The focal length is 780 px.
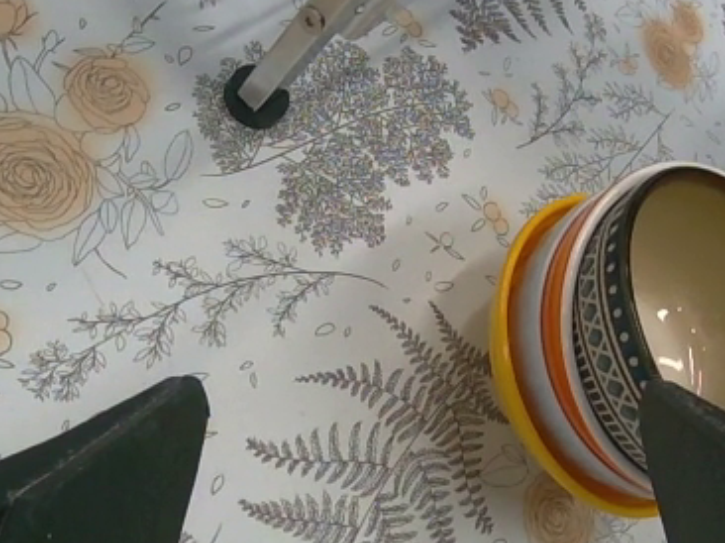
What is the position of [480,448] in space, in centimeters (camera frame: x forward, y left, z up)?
(30.6, -4.7, -7.1)

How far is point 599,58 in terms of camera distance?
42.0cm

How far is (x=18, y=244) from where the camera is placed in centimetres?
24.3

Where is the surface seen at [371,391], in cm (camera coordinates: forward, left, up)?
(28.8, -0.4, -4.5)

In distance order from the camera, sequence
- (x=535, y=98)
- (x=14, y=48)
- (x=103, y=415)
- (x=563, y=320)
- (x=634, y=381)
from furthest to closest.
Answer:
(x=535, y=98)
(x=14, y=48)
(x=563, y=320)
(x=634, y=381)
(x=103, y=415)

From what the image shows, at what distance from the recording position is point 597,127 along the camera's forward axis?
402mm

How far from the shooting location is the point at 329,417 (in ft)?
0.910

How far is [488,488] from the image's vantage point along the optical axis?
30.2 centimetres

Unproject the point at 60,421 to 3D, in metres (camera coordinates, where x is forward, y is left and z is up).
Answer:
(0.234, 0.088, -0.044)

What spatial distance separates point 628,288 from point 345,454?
11.8 cm

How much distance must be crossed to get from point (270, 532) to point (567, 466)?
4.04 inches

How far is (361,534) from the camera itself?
0.886 feet

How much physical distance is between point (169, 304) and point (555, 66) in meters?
0.243

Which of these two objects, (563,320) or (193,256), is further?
(193,256)

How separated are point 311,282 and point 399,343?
42 millimetres

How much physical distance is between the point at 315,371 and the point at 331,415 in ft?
0.054

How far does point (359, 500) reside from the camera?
0.273m

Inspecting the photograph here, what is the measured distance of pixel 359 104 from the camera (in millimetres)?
325

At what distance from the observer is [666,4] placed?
1.548ft

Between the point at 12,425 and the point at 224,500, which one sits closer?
the point at 12,425

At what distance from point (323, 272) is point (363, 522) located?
0.300ft

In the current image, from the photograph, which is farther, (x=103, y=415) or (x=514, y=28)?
(x=514, y=28)

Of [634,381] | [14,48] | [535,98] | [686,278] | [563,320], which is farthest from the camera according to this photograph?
[535,98]
